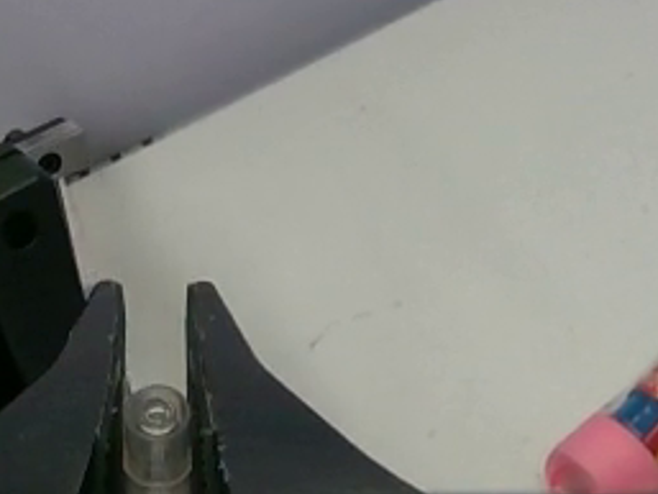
[INFO] camera depth of pixel (1, 21): 0.741 m
[INFO] pixel (218, 280) depth: 0.679 m
[INFO] sensor-to-pixel (323, 305) distance: 0.638 m
[INFO] Distance (pixel (323, 305), pixel (423, 459)): 0.127 m
[INFO] which farther pixel (464, 93) vs pixel (80, 423): Pixel (464, 93)
